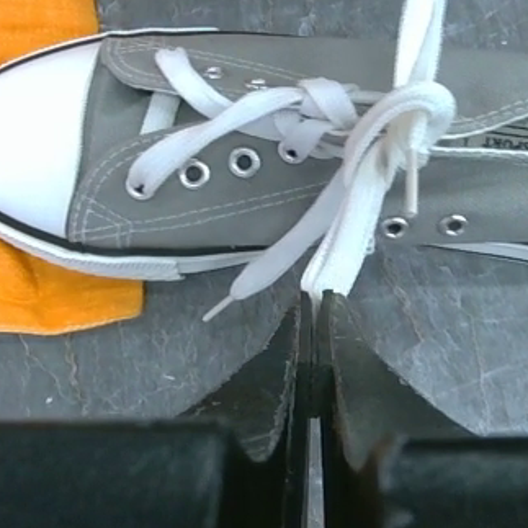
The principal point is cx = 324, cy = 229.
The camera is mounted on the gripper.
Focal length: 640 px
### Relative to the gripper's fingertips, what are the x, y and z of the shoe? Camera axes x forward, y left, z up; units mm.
46, 55, 41

